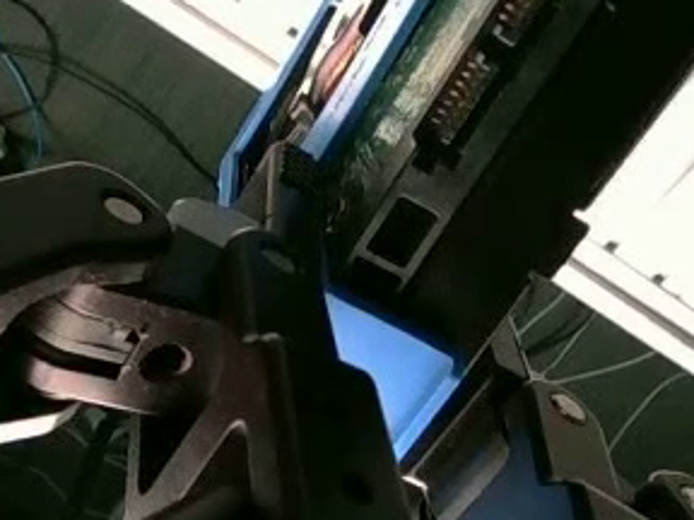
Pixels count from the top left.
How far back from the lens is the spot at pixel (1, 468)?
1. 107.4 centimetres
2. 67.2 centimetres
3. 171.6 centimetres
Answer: 3
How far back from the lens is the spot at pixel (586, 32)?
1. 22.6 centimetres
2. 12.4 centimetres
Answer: 2
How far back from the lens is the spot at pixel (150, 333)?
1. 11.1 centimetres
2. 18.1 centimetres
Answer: 1
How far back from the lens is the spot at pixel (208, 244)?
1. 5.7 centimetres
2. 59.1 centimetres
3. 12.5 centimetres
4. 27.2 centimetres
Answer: 3
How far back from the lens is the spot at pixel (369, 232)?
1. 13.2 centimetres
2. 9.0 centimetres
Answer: 1
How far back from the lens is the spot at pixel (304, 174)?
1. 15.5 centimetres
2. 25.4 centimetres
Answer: 1
